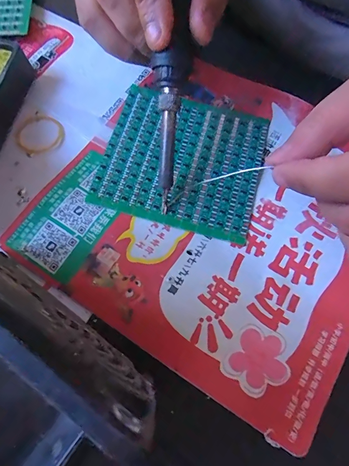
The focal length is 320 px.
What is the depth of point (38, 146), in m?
0.219
